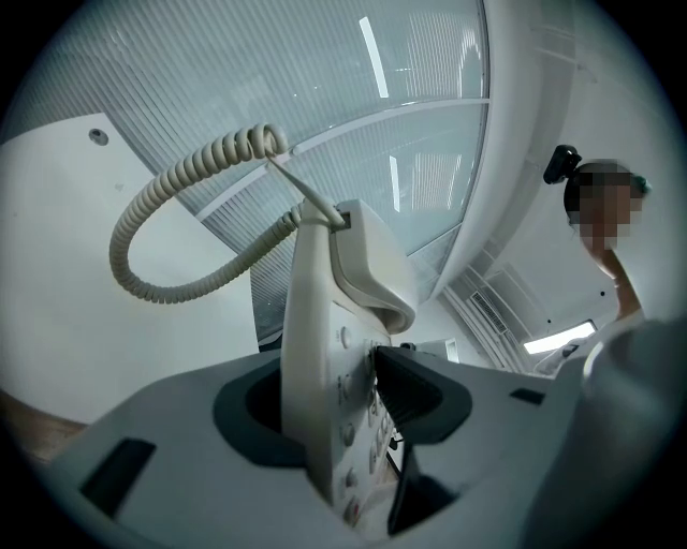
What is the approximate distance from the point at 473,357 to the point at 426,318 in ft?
4.009

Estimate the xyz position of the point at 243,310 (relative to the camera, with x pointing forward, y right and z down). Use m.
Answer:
(0.485, -0.338, 0.126)

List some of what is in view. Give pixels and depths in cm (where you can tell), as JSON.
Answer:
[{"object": "telephone", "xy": [335, 355], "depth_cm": 5.9}, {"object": "coiled cord", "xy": [163, 188]}]

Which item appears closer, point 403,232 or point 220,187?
point 220,187

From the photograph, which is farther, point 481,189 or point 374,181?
point 481,189

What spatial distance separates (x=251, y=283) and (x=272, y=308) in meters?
0.303

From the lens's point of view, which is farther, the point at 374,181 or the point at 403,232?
the point at 403,232

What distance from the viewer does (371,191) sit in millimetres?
719

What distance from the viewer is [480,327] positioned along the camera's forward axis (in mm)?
2211

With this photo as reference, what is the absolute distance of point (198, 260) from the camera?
394 mm

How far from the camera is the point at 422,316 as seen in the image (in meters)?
2.966

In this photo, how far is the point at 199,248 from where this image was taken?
0.417 meters

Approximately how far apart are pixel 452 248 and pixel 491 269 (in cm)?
139.4

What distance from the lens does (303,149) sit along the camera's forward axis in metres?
0.459

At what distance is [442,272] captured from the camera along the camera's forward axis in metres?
2.085

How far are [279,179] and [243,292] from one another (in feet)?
1.415

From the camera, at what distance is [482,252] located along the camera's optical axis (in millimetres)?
2244

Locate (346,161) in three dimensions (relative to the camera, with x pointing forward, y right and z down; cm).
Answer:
(56.5, 0.8, -44.2)
